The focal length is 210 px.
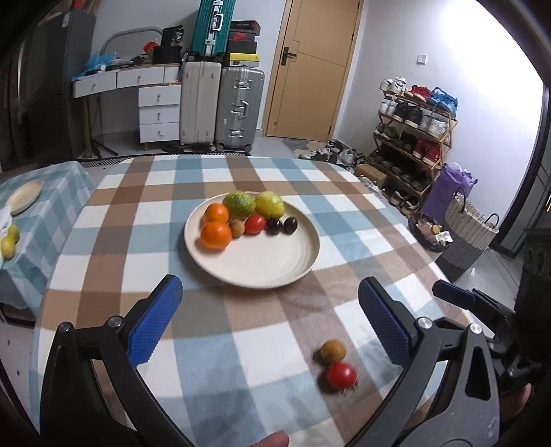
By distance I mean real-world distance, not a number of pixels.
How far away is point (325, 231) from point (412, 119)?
1.437 m

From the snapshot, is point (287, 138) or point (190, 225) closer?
point (190, 225)

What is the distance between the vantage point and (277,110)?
2.104m

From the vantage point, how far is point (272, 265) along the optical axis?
0.280m

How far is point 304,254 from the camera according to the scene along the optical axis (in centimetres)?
30.2

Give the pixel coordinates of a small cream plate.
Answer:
[24,196]

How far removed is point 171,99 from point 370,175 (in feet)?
5.373

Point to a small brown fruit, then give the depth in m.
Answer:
(237,226), 0.300 m

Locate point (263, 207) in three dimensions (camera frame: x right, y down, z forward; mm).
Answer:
(-10, -12, 330)

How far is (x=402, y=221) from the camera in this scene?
135.7cm

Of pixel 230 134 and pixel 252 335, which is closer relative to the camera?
pixel 252 335

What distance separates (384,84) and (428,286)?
177.7 centimetres

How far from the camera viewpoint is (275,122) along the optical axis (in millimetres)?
2193

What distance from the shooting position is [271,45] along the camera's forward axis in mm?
1604

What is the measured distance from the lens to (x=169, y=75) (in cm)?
120.1

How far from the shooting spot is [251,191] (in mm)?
431

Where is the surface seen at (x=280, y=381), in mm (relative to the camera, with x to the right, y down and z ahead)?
(10, 163, 161)

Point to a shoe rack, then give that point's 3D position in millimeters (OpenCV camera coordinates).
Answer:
(413, 137), at (1130, -615, 1310)

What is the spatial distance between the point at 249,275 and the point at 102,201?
0.321m

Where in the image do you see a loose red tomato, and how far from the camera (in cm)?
(340,375), 14.9 cm

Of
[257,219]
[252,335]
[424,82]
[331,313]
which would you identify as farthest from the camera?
[424,82]

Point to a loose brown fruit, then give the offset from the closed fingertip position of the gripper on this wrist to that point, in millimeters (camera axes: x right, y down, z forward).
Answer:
(333, 350), offset (63, 100, 43)
